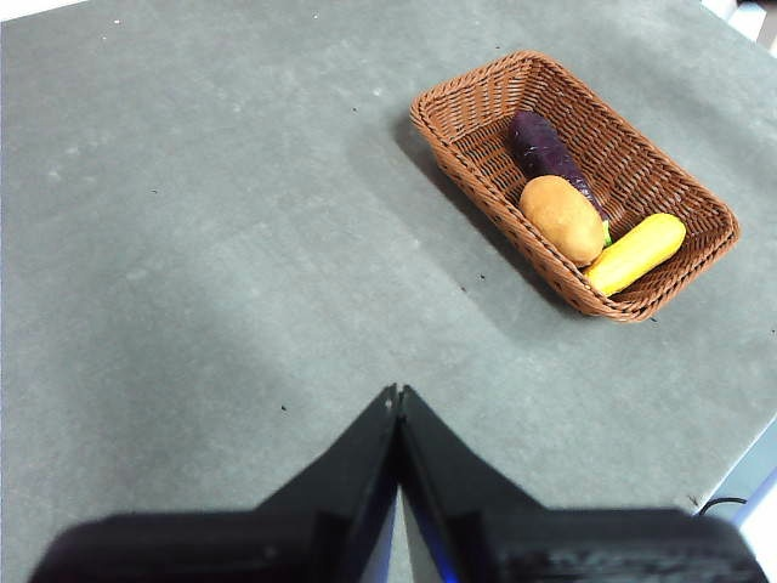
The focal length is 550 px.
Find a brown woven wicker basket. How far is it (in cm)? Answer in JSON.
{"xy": [461, 157], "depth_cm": 50.2}
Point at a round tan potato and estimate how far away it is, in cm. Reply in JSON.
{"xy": [566, 219], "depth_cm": 48.9}
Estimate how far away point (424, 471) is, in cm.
8.9
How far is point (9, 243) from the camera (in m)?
0.460
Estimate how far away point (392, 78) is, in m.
0.639
